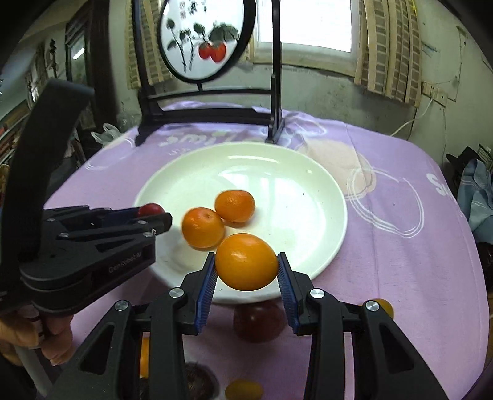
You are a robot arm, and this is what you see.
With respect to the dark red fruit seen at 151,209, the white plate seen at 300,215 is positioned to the right in the frame.
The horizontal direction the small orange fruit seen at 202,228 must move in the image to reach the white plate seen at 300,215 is right.
